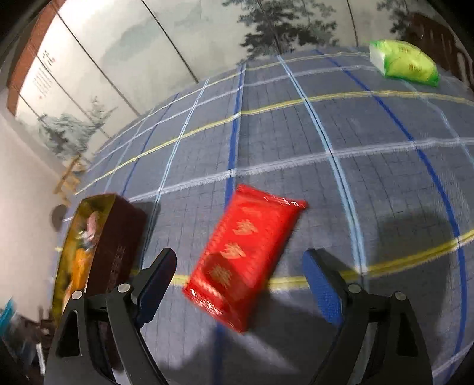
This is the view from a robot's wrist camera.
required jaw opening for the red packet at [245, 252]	5 centimetres.
